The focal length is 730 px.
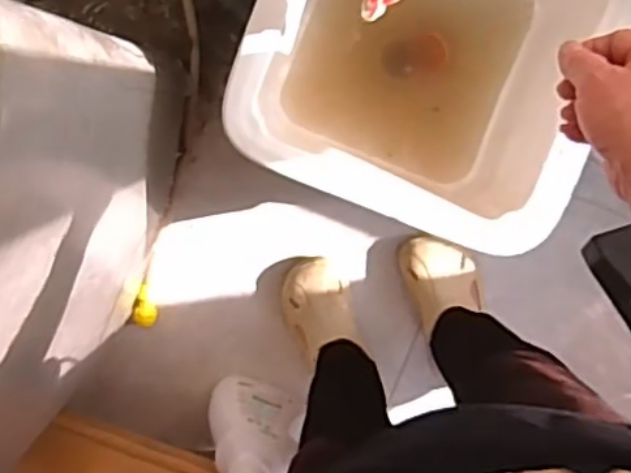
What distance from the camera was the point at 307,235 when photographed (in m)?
1.228

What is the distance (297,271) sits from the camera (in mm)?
1233

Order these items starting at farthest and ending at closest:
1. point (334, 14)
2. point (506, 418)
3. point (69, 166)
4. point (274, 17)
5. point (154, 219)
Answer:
point (154, 219), point (334, 14), point (274, 17), point (69, 166), point (506, 418)

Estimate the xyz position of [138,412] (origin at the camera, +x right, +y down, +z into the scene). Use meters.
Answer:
(-0.302, 0.295, 1.260)

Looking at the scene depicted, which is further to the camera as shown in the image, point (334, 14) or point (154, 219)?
point (154, 219)

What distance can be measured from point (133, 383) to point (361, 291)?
1.352ft

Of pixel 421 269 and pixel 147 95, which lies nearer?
pixel 147 95

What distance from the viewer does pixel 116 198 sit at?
2.571ft

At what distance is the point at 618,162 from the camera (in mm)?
443

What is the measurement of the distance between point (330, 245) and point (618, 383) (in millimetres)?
479

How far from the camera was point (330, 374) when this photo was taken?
1.147 meters

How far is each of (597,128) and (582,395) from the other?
31.2 centimetres

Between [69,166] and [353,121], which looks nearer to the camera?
[69,166]

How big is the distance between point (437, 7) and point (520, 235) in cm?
35.4

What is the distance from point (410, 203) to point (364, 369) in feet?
1.411

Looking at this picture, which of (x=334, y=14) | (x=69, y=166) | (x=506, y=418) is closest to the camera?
(x=506, y=418)

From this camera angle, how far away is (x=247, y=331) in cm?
126.6

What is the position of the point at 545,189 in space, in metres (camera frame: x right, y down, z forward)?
(0.235, -0.053, 0.819)

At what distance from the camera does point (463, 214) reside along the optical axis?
0.819m

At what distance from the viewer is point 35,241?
0.544 m

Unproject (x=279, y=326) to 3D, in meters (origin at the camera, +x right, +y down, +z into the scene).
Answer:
(-0.065, 0.147, 1.263)

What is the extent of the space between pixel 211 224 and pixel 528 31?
570 millimetres

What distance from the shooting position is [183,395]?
1.272 metres
